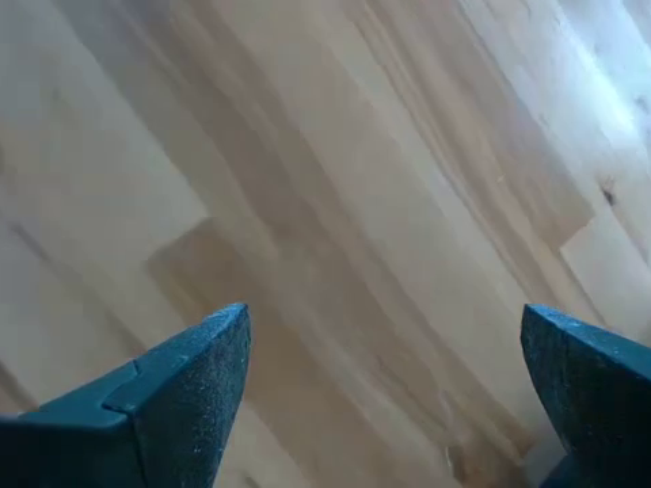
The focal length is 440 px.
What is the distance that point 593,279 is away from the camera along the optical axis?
231mm

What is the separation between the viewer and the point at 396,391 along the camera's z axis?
0.636ft

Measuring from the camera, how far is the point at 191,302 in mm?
175

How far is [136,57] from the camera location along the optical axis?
0.179 m

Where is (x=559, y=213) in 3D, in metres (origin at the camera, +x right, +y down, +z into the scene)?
(0.125, -0.016, 0.228)

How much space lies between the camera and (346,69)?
0.664ft

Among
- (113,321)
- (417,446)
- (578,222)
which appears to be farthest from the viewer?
(578,222)

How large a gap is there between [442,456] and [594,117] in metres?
0.199

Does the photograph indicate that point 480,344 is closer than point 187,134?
No

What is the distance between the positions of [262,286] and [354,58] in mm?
113

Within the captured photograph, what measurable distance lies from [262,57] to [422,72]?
0.077 m

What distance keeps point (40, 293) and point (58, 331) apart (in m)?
0.015

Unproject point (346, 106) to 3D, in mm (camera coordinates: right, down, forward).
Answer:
(10, -63, 201)

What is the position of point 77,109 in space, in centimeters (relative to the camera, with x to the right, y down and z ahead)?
(-9.4, -5.1, 17.2)

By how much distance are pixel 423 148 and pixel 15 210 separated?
0.552 ft

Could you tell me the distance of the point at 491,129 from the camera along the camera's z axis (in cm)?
22.0

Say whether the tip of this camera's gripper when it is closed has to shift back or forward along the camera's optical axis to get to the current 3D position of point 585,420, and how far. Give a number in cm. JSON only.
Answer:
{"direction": "back", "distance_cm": 2.8}

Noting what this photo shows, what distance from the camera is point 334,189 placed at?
0.640ft

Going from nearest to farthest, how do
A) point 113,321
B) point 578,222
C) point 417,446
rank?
point 113,321
point 417,446
point 578,222

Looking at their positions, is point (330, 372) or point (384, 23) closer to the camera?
point (330, 372)

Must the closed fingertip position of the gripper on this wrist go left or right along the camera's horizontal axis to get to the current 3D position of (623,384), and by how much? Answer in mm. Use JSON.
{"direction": "right", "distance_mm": 33}

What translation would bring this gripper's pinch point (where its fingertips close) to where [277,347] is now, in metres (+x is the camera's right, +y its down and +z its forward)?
(-0.036, 0.024, 0.074)

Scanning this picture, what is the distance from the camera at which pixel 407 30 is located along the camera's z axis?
213 mm

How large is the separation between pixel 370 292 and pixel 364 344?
2.3 cm

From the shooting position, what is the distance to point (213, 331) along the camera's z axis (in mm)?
90

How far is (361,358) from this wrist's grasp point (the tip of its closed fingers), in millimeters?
88

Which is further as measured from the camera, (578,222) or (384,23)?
(578,222)
